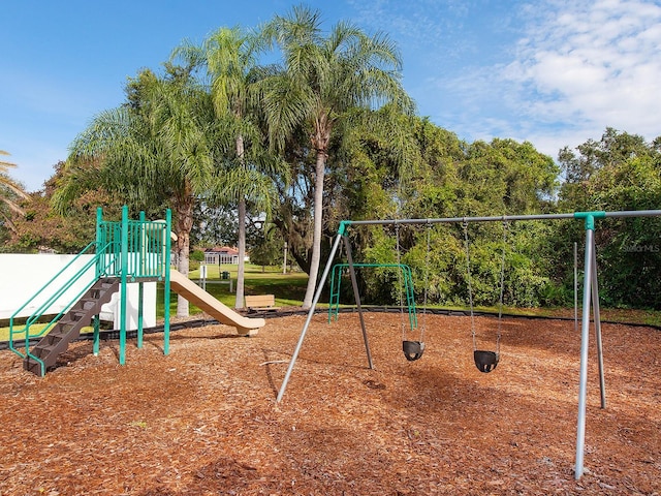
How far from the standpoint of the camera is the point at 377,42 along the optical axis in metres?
11.9

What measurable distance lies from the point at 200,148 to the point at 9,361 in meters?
5.76

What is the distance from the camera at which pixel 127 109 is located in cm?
1112

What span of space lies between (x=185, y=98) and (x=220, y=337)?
20.7 feet

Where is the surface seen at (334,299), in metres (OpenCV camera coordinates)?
(0.14, 2.03, 17.84)

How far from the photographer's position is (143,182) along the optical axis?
417 inches

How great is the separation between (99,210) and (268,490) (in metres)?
5.17

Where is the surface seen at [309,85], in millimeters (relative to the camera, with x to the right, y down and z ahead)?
(-555, -4260, 11742)

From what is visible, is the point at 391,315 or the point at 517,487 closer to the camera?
the point at 517,487

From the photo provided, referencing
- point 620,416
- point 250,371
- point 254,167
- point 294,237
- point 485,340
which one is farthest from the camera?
point 294,237

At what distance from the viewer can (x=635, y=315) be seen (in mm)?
12820

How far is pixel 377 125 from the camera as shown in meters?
12.3

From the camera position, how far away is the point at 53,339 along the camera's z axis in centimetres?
592

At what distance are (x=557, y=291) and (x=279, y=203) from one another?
9437mm

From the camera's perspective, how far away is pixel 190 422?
4129mm

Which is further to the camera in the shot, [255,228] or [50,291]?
[255,228]

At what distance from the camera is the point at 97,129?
10.3 metres

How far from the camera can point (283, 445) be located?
3.66 metres

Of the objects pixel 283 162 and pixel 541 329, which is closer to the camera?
pixel 541 329

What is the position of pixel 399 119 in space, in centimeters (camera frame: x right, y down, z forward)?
(191, -358, 1248)

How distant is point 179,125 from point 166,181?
1.41 meters

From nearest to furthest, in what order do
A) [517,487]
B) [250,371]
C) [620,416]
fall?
1. [517,487]
2. [620,416]
3. [250,371]

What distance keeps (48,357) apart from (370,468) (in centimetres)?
449
